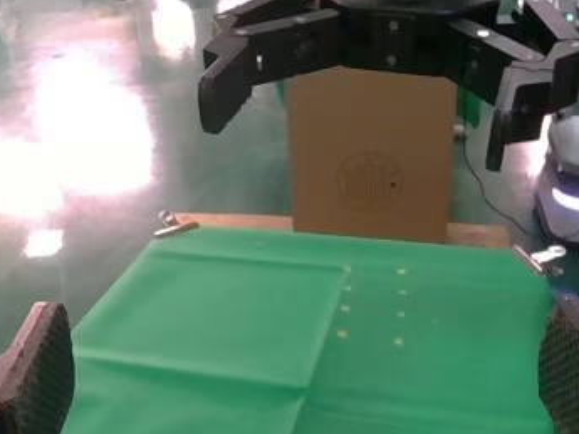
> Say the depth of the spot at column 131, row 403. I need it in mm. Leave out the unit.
808
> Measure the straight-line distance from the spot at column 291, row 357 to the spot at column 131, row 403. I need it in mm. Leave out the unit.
199
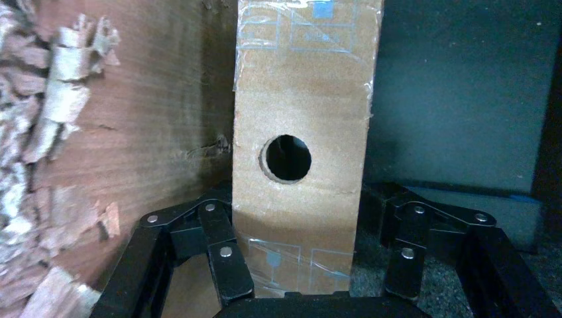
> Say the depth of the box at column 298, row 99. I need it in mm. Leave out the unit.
109
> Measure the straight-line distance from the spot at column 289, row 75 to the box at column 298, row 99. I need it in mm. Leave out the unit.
10
